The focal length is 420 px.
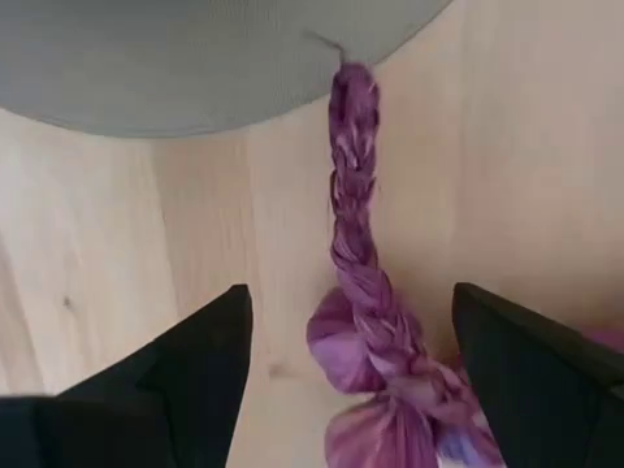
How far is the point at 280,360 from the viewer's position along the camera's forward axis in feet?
0.744

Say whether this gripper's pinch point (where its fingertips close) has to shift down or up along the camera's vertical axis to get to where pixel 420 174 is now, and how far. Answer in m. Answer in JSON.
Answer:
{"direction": "up", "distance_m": 0.045}

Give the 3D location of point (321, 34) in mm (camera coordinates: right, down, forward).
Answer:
(4, -84, 174)

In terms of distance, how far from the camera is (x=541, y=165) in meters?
0.180

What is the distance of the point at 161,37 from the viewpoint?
18.2 cm

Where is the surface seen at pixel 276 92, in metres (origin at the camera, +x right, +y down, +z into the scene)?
(-0.016, -0.062, 0.183)

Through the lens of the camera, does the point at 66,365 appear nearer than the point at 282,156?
No

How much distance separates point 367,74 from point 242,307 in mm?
91

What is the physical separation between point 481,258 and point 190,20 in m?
0.169

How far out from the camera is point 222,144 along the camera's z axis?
19.4 centimetres

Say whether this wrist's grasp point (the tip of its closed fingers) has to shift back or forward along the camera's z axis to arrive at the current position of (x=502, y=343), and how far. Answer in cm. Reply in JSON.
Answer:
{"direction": "back", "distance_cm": 2.8}

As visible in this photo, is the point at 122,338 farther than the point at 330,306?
Yes

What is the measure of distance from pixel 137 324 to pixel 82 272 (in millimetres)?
41

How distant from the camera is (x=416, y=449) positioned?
0.535 feet

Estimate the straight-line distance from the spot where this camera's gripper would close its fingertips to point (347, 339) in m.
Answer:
0.064

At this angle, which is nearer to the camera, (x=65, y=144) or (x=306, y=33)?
(x=306, y=33)

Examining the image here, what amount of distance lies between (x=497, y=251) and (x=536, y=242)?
17 millimetres

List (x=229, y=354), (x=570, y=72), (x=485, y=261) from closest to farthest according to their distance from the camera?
(x=229, y=354) → (x=570, y=72) → (x=485, y=261)

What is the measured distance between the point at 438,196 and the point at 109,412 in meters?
0.170

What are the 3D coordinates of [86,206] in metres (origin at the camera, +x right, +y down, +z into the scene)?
(-0.116, -0.014, 0.213)

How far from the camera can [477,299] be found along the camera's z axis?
90mm

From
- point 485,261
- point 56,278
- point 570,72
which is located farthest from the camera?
point 56,278

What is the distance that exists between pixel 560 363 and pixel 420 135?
134mm

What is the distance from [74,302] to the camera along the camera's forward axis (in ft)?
0.762

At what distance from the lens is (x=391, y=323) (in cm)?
15.3

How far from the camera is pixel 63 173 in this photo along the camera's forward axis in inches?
8.23

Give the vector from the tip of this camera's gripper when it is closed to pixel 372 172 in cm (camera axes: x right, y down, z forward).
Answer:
(0.9, -3.9, 3.0)
